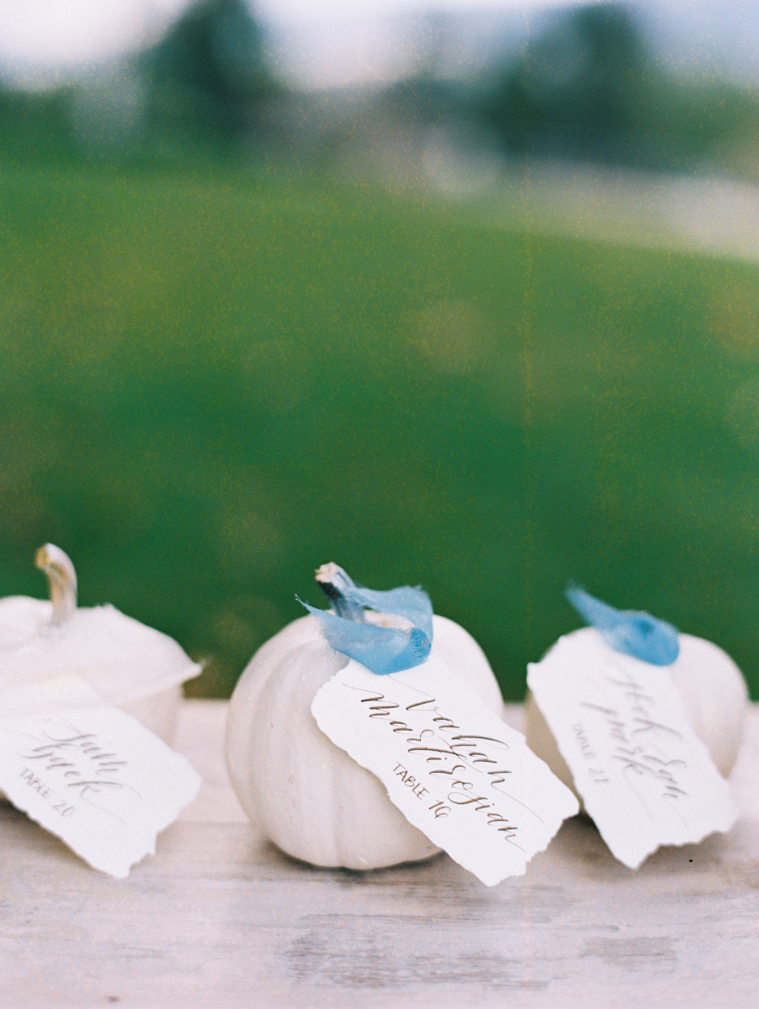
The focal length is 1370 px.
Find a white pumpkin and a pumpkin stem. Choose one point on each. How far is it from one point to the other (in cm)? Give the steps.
White pumpkin: at (318, 768), depth ≈ 40.5 cm
Pumpkin stem: at (58, 580), depth ≈ 46.8 cm
Offset across the image ≈ 10.5 cm
Depth offset = 46.8 - 40.5 = 6.3 cm
Straight-line distance = √(offset across the image² + depth offset²) = √(10.5² + 6.3²) = 12.2 cm
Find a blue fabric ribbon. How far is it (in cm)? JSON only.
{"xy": [377, 638], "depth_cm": 41.0}
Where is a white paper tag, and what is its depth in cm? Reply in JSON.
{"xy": [447, 763], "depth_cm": 39.8}
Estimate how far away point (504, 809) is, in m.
0.40
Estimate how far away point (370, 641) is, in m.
0.41
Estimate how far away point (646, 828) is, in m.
0.41
